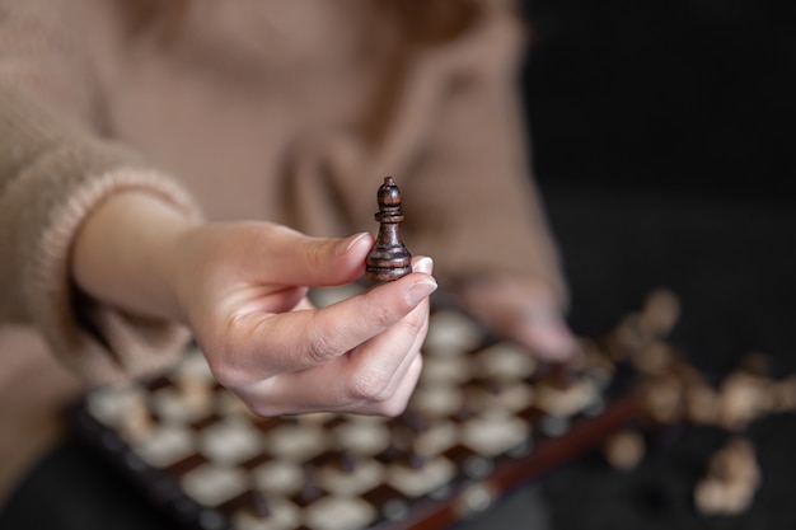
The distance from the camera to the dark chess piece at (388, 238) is 66.3cm.
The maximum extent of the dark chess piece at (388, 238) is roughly 4.5cm.
